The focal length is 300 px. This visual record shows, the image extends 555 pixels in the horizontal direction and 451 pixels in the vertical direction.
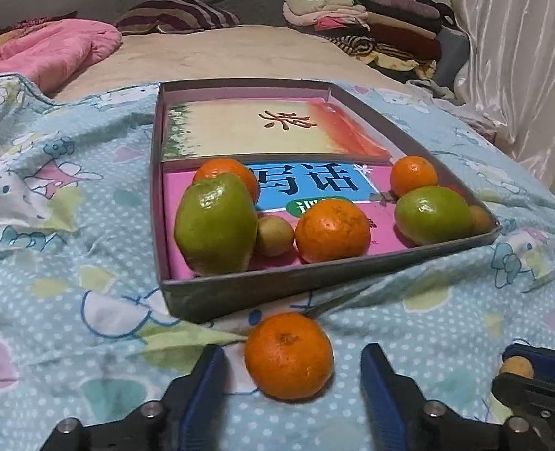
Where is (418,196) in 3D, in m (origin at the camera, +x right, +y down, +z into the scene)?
(0.091, -0.021, 0.180)

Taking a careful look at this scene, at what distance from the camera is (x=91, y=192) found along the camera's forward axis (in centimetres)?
17.4

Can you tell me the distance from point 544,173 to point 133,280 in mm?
1618

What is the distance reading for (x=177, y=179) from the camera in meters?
0.213

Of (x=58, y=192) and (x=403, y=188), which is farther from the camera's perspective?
(x=403, y=188)

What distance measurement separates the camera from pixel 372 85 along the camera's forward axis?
0.579 m

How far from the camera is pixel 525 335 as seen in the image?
14.6cm

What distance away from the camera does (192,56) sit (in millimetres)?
612

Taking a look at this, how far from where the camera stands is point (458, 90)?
1408 millimetres

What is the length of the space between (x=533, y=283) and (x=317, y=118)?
264mm

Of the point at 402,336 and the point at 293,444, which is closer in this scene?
the point at 293,444

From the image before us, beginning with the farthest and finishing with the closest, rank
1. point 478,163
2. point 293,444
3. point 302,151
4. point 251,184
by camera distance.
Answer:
point 478,163
point 302,151
point 251,184
point 293,444

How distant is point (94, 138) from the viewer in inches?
8.92

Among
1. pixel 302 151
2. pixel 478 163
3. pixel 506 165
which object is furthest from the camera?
pixel 506 165

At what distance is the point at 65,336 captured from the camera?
9.2 centimetres

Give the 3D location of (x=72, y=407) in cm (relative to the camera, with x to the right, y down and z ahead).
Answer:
(-7.7, 6.2, 7.5)

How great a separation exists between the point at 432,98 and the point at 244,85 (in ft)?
4.365

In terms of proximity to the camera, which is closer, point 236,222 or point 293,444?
point 293,444

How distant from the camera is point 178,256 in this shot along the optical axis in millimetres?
157

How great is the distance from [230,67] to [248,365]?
56.4 centimetres

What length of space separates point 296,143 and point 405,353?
193 mm

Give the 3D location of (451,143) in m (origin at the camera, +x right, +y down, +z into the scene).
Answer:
(0.249, -0.130, 0.377)

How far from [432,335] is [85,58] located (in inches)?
35.75
